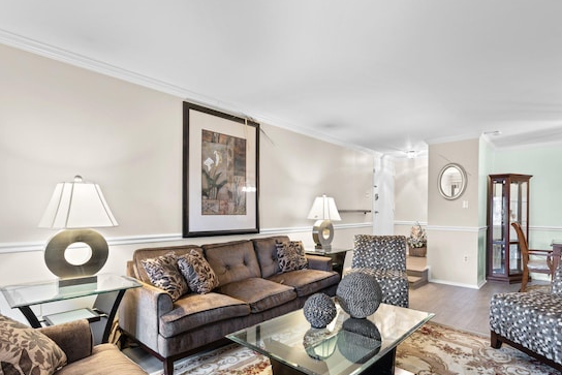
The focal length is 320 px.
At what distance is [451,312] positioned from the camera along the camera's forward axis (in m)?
3.62

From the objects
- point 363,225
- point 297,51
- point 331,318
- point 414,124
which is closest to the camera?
point 331,318

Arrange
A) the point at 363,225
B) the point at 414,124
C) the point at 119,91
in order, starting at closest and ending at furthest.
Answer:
the point at 119,91 < the point at 414,124 < the point at 363,225

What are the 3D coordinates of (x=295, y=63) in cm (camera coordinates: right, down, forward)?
(13, -100, 264)

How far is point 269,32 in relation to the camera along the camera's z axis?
219cm

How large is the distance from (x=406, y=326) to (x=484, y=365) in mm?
911

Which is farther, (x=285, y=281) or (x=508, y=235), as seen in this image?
(x=508, y=235)

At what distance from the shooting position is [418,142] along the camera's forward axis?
216 inches

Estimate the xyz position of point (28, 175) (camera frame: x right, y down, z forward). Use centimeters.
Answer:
(-182, -9, 244)

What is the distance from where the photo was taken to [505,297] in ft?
8.41

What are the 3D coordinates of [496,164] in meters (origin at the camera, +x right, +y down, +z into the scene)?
(4.12, -0.43, 5.99)

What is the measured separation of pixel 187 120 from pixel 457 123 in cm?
346

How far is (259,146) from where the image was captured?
4088 mm

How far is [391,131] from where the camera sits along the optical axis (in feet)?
15.8

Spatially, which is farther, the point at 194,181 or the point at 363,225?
the point at 363,225

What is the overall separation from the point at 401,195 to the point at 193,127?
17.5 feet

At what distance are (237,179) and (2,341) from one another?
2.63 m

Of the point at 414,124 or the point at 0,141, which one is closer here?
the point at 0,141

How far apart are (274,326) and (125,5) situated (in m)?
2.18

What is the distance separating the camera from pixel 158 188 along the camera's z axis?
3.13 metres

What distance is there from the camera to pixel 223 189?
11.9ft

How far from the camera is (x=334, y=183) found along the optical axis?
529 centimetres

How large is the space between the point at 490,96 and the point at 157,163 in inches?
133
